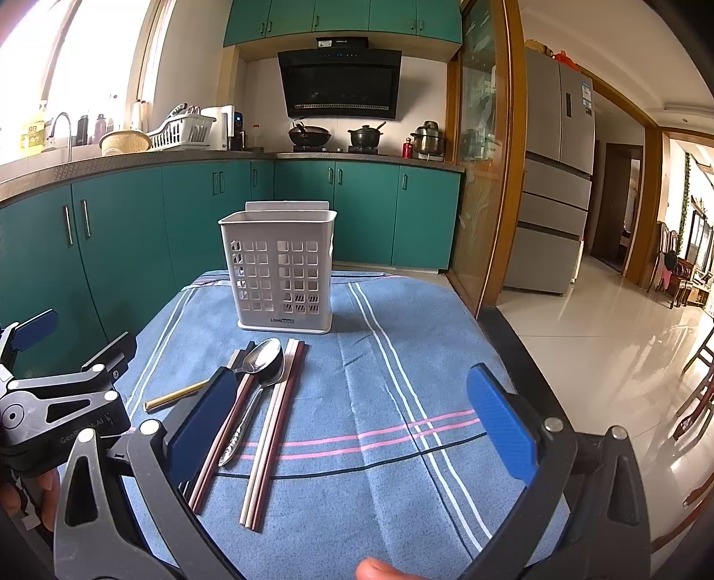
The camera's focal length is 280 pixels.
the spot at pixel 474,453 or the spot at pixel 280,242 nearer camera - the spot at pixel 474,453
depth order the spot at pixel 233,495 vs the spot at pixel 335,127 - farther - the spot at pixel 335,127
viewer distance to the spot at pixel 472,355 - 34.8 cm
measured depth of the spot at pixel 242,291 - 35.5 cm
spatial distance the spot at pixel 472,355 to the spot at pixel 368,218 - 160.9 cm
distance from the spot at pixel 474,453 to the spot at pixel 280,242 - 31.5 cm
